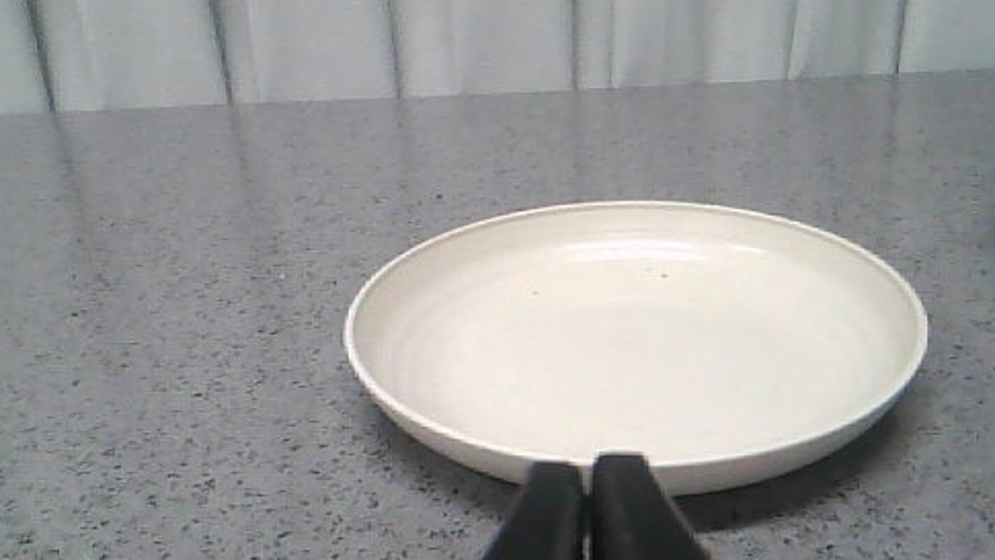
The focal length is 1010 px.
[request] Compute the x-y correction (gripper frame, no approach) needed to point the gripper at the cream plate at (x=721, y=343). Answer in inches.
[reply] Shift 2.2 inches right and 3.5 inches down.
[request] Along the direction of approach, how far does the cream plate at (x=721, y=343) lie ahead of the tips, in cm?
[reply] 23.4 centimetres ahead.
